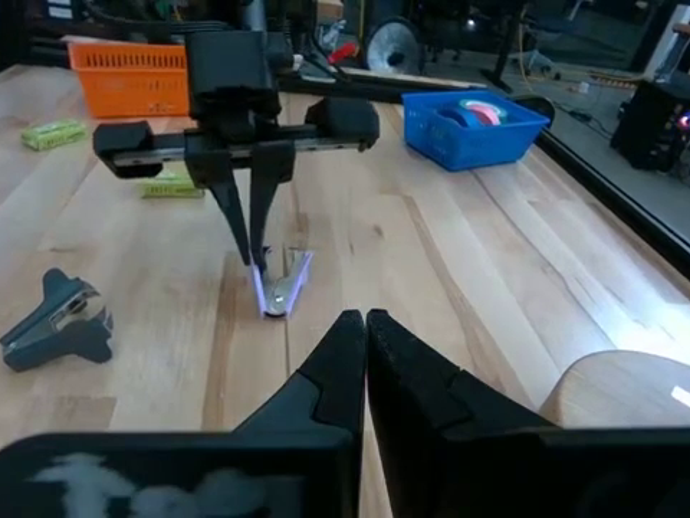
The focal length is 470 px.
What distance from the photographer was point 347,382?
2.78 inches

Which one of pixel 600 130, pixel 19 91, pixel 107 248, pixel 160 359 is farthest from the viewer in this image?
pixel 600 130

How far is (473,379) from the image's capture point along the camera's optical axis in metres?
0.072

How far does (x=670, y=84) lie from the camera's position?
303.3cm

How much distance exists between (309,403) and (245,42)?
0.252m

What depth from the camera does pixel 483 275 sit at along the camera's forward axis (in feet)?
1.236

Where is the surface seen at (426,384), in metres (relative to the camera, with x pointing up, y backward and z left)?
(-0.019, -0.070, -0.012)

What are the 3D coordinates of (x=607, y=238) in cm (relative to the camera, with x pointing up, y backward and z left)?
(2.0, -45.9, -25.3)

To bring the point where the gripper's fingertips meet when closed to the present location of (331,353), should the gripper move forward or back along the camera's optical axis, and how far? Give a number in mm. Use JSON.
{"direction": "back", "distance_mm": 28}

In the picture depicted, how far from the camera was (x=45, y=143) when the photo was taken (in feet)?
1.429

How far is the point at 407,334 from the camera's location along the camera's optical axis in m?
0.091

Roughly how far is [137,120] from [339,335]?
53.0cm

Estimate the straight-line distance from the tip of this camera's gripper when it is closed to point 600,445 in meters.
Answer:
0.075

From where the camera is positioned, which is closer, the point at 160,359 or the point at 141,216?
the point at 160,359

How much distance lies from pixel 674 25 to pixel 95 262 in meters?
4.370

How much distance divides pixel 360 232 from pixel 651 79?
356.0 centimetres

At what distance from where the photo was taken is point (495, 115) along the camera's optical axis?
0.547 metres

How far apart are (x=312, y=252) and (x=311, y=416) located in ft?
0.998

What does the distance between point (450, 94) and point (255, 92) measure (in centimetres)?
37.5

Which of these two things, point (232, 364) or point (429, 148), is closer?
point (232, 364)

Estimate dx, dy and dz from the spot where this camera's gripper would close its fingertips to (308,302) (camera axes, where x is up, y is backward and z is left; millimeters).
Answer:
(-12, -209, 32)

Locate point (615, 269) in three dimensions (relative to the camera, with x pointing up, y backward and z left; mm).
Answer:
(-9, -414, -236)

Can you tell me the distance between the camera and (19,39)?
605 mm

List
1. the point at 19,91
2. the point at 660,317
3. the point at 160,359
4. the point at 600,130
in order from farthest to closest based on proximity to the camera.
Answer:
1. the point at 600,130
2. the point at 19,91
3. the point at 660,317
4. the point at 160,359

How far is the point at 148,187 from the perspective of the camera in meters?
0.391

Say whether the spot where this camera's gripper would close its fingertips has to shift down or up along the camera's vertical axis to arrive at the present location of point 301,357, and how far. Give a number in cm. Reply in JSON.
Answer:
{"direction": "down", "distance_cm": 4.0}

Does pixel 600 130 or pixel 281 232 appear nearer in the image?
pixel 281 232
